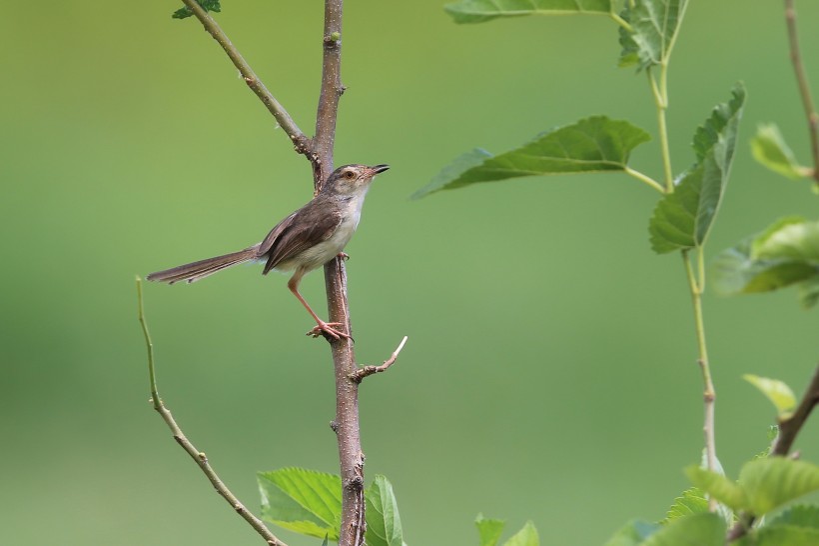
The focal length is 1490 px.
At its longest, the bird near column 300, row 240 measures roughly 0.124 meters.
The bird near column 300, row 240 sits 0.697 meters from the camera.
